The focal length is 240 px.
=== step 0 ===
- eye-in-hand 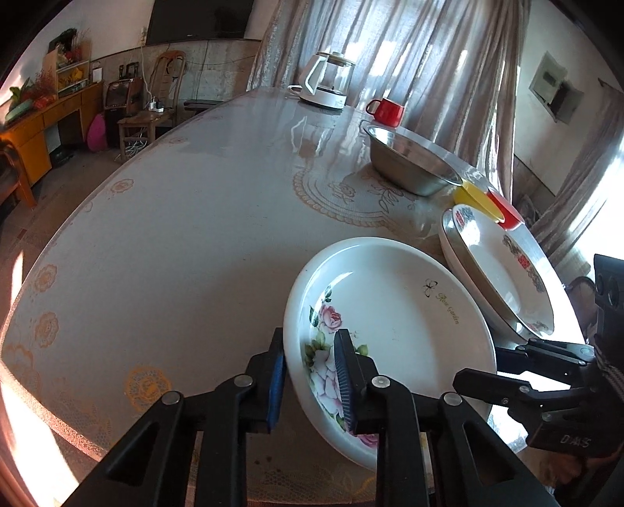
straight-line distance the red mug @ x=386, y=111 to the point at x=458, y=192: 0.466 m
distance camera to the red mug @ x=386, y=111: 0.613 m
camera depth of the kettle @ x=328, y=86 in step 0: 0.513 m
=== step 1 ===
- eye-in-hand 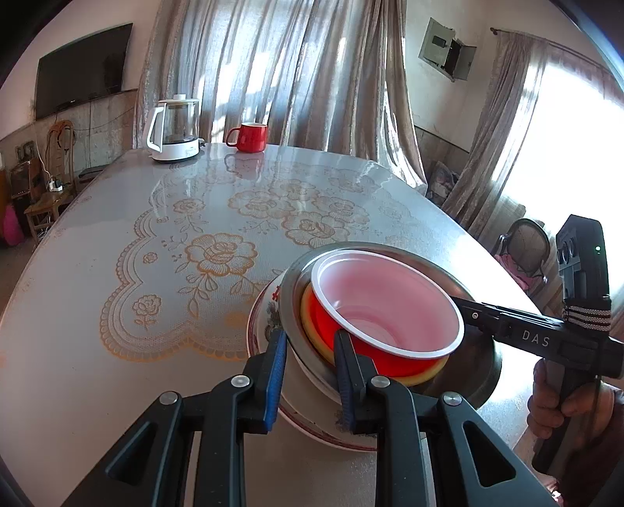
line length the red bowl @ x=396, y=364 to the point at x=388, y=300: 0.090 m
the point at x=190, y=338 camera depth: 0.191 m
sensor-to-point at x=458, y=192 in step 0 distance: 0.337 m
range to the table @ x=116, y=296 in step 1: 0.195 m
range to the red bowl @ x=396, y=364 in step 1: 0.115 m
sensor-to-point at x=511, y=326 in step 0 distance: 0.148 m
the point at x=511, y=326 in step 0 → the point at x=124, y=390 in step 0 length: 0.279 m
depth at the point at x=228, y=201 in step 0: 0.195 m
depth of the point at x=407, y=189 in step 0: 0.310 m
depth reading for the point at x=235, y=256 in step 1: 0.287 m
